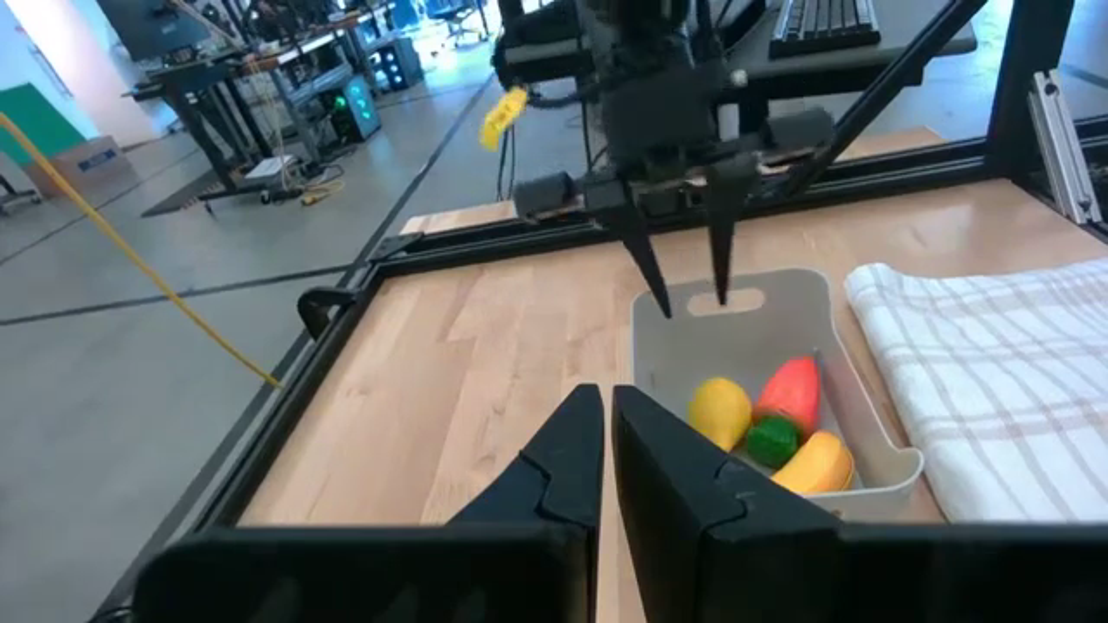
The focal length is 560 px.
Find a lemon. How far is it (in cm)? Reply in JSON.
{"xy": [721, 400], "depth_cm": 37.7}
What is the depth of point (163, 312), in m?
2.929
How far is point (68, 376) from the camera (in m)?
2.591
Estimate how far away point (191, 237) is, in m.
3.776
